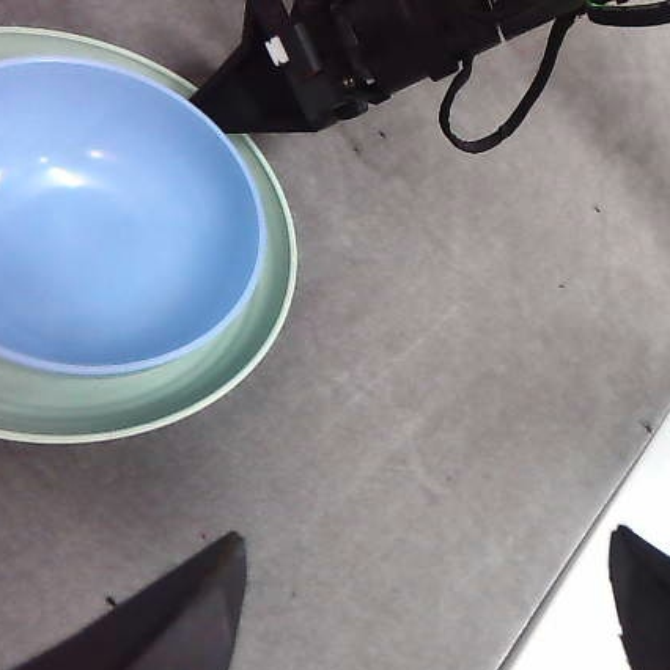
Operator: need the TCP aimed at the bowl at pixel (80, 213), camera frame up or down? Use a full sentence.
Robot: For the jaws to point directly at the bowl at pixel (80, 213), the camera frame direction is up.
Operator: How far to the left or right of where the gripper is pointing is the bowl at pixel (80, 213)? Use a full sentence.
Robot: The lateral offset of the bowl at pixel (80, 213) from the gripper fingertips is 15.7 cm to the left.
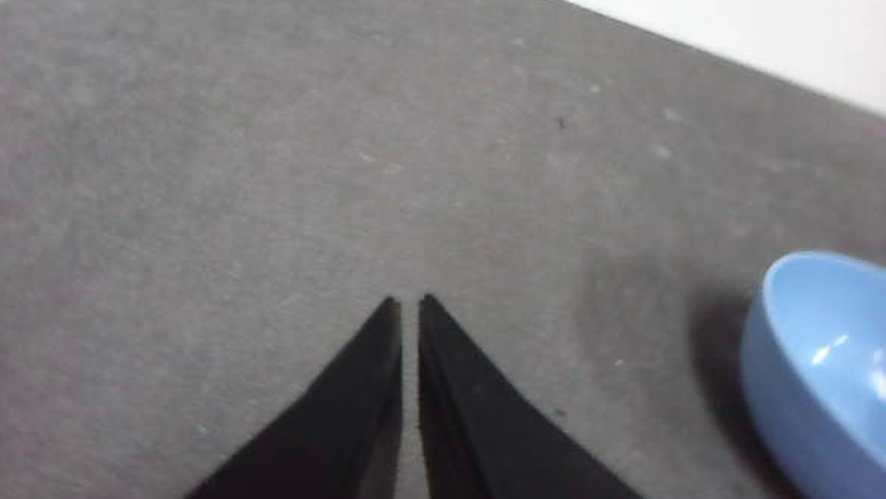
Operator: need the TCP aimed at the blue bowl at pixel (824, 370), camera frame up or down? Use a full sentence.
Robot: For the jaws to point directly at the blue bowl at pixel (824, 370), the camera frame direction is down.
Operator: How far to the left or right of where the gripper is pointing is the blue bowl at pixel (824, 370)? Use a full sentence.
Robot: The lateral offset of the blue bowl at pixel (824, 370) from the gripper fingertips is 18.6 cm to the right.
